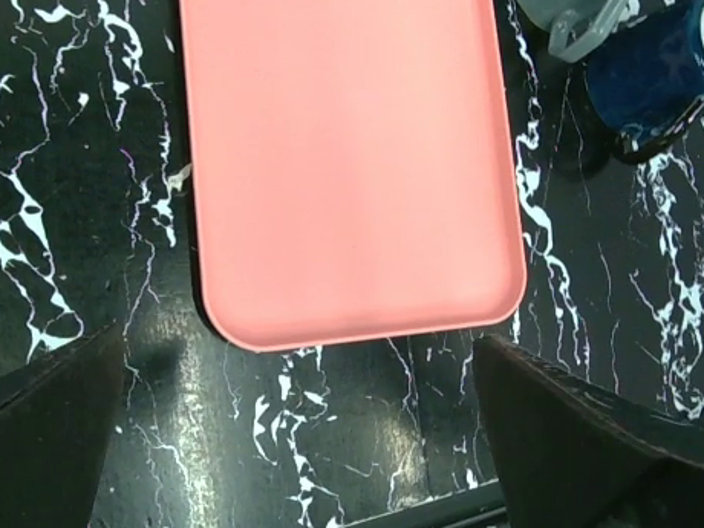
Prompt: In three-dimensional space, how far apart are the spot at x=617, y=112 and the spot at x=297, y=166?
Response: 26.5 cm

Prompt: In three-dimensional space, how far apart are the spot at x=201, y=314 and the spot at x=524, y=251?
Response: 22.2 cm

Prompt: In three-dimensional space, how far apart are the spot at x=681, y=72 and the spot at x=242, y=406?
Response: 36.2 cm

